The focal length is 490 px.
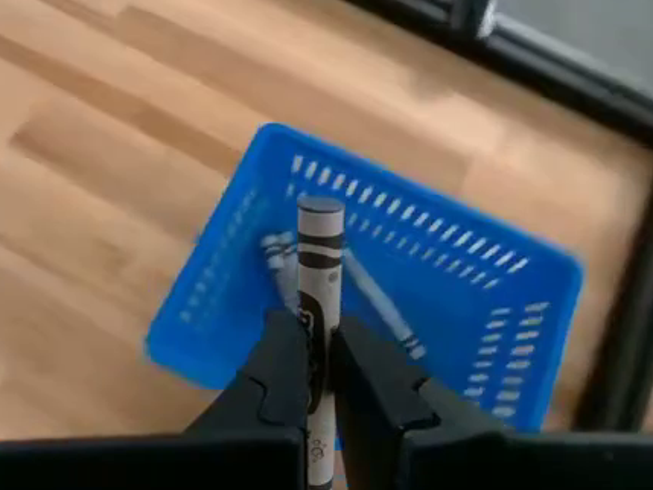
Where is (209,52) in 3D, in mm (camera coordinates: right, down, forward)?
(-70, -115, 289)

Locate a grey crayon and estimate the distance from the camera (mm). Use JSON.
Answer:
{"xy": [317, 274], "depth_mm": 95}

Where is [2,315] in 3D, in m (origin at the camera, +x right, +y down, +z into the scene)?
(-0.161, 0.035, 0.229)

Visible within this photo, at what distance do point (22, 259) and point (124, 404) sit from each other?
0.299 ft

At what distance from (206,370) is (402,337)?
10.5 cm

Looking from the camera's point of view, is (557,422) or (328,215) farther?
(557,422)

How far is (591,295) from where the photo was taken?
28.2 cm

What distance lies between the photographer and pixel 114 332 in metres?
0.24

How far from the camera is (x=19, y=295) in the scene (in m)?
0.23

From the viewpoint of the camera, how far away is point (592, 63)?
0.995 feet

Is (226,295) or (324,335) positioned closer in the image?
(324,335)

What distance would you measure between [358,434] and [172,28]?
0.28 m

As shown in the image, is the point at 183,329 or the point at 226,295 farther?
the point at 226,295

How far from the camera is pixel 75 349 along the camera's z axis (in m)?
0.23

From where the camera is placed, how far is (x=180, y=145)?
0.884ft

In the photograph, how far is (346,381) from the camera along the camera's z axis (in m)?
0.08

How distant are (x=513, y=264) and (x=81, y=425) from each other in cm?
21.6

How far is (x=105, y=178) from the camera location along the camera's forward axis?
257 millimetres
